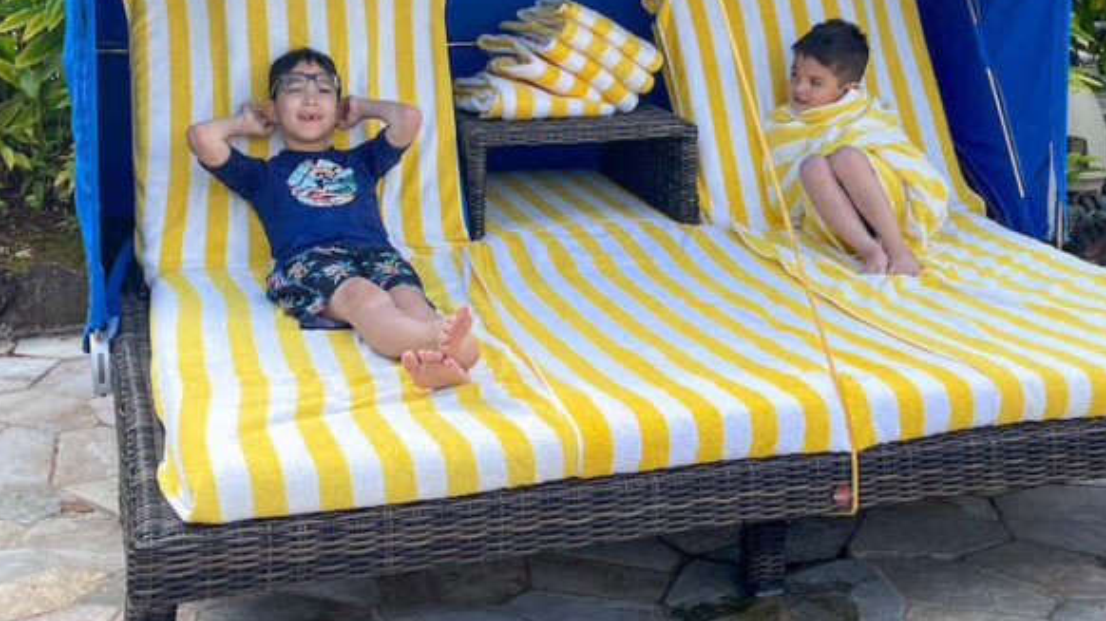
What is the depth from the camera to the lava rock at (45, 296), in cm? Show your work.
Edges: (7, 312), (85, 312)
Actual span across the view ~ 24.3 cm
Apparent span = 85 - 7 = 78 px
Focal length ~ 1410 px
Distance = focal length * actual span / apparent span = 1410 * 24.3 / 78 = 439.3 cm
